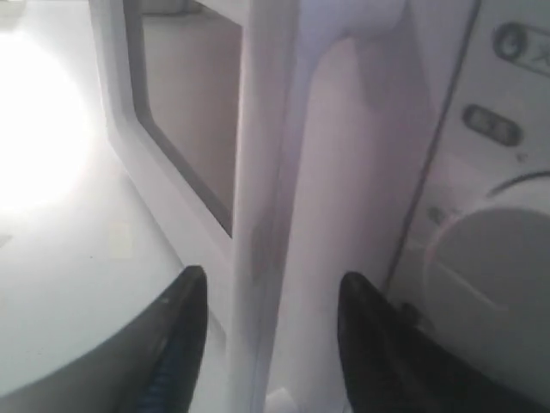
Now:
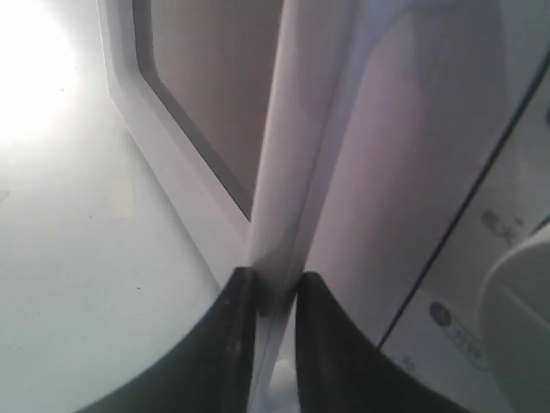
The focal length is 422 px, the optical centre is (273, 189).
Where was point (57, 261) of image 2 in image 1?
[47, 296]
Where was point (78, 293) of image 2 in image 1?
[67, 324]
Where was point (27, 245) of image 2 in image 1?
[19, 283]
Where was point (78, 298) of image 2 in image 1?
[67, 328]
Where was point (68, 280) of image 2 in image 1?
[57, 312]
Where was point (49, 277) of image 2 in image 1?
[39, 311]
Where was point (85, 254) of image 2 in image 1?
[74, 287]
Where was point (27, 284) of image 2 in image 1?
[18, 319]
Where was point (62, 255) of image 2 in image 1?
[52, 290]
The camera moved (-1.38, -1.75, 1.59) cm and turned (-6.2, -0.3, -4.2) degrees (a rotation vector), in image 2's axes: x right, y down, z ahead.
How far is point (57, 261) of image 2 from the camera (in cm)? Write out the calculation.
Match in image 1: (47, 296)
Lens distortion: small
Without the rotation = (47, 296) rotated by (6.2, 0.3, 4.2) degrees = (49, 232)
Disparity in y = 232 − 261 = -29 px
Pixels from centre = 232 − 189 = 43 px
Depth = (focal length × move down − pixels from centre × move ahead) / disparity = (422 × (-1.75) − 43 × 1.59) / (-29) = (-738.5 − 68.37) / (-29) = -806.87 / (-29) = 27.8 cm
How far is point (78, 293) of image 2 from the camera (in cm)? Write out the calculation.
Match in image 1: (67, 324)
Lens distortion: small
Without the rotation = (67, 324) rotated by (6.2, 0.3, 4.2) degrees = (68, 260)
Disparity in y = 260 − 293 = -33 px
Pixels from centre = 260 − 189 = 71 px
Depth = (focal length × move down − pixels from centre × move ahead) / disparity = (422 × (-1.75) − 71 × 1.59) / (-33) = (-738.5 − 112.89) / (-33) = -851.39 / (-33) = 25.8 cm
